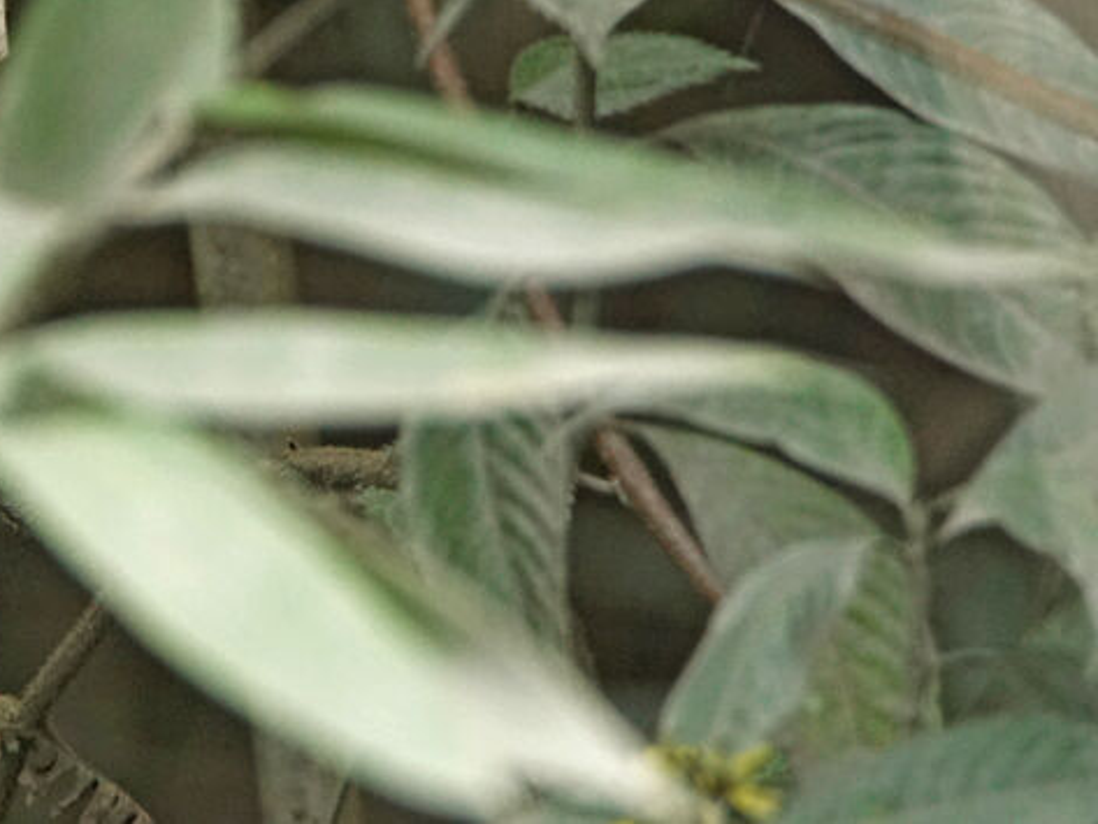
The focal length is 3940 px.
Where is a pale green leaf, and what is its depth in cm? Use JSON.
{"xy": [539, 198], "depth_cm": 52.0}
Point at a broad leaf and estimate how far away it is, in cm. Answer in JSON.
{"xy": [395, 365], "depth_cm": 49.7}
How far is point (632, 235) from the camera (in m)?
0.51
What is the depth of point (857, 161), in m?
0.72
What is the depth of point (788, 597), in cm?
63.4
